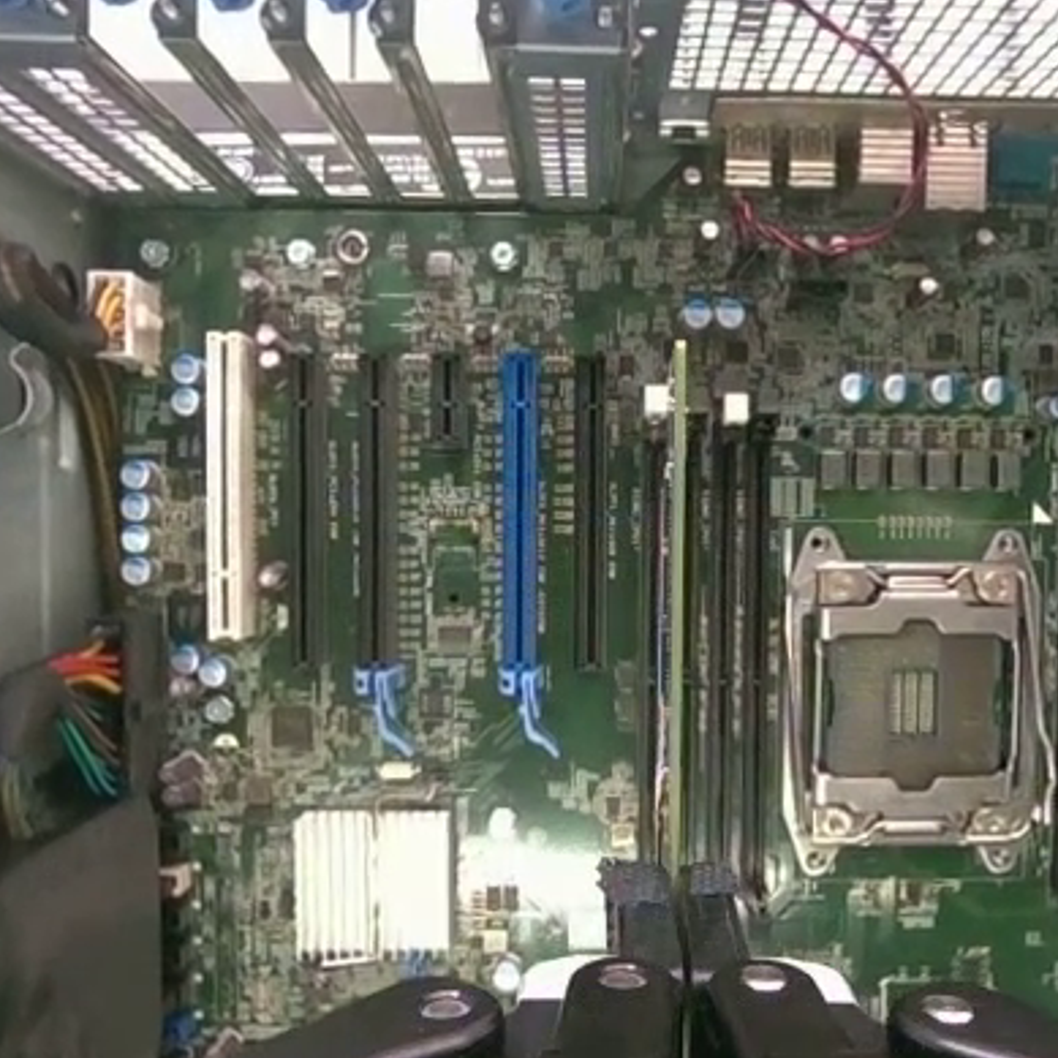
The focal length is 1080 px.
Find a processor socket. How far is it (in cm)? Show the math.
Pixel: (915, 697)
Opposite edges: (917, 564), (917, 844)
Apparent size = 844 - 564 = 280 px
Real size ≈ 8.3 cm
Depth = focal length * real size / apparent size = 1080 * 8.3 / 280 = 32.0 cm
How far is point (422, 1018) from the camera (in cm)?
9.8
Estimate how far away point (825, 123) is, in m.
0.292
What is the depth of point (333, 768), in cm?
31.5
